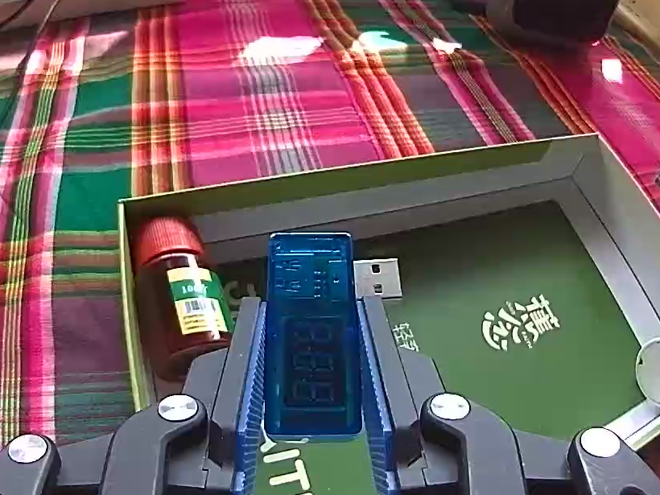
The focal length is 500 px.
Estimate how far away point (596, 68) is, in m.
0.36
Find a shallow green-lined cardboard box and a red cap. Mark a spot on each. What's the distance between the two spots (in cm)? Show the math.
Shallow green-lined cardboard box: pixel (559, 208), depth ≈ 24.2 cm
Red cap: pixel (167, 234), depth ≈ 17.4 cm
Offset in the image plane ≈ 18.7 cm
Depth offset = 24.2 - 17.4 = 6.8 cm
Distance = √(offset in the image plane² + depth offset²) = √(18.7² + 6.8²) = 19.9 cm
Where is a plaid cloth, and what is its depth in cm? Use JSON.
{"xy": [296, 59], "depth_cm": 31.1}
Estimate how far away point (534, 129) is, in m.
0.29
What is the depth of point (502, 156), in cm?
22.3
